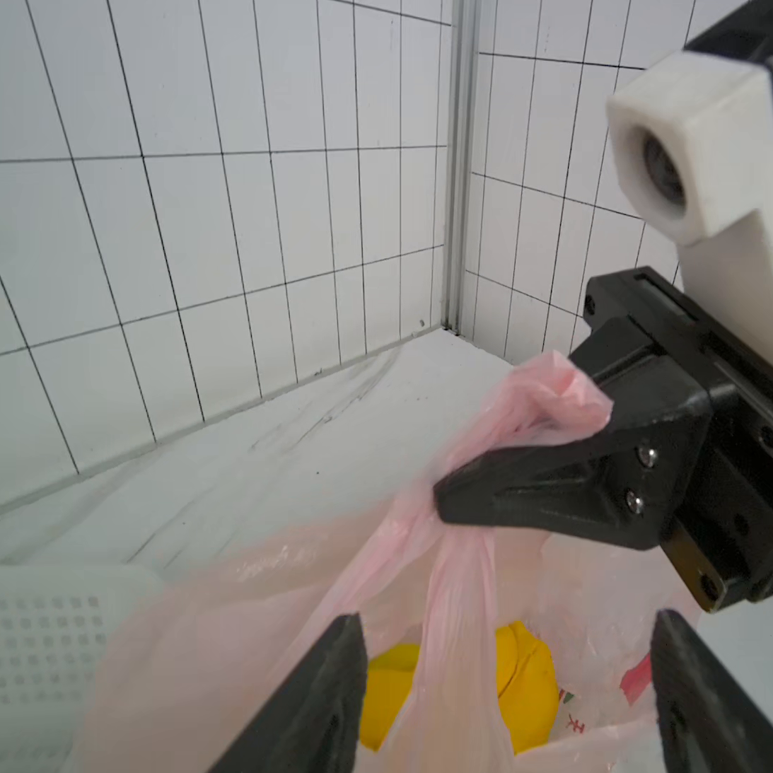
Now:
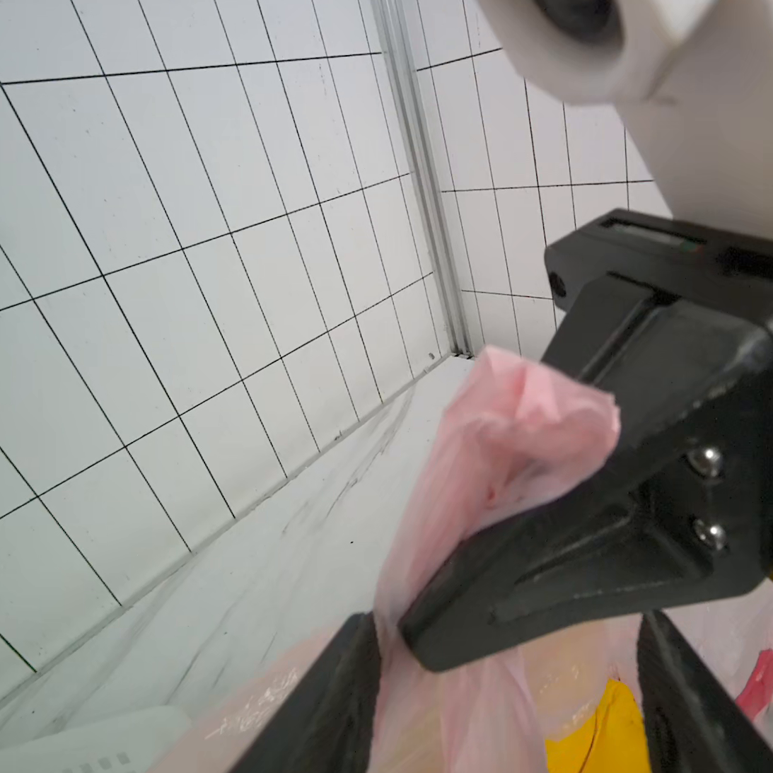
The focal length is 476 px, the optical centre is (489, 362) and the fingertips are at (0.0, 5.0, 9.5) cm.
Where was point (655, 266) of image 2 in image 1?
[660, 325]
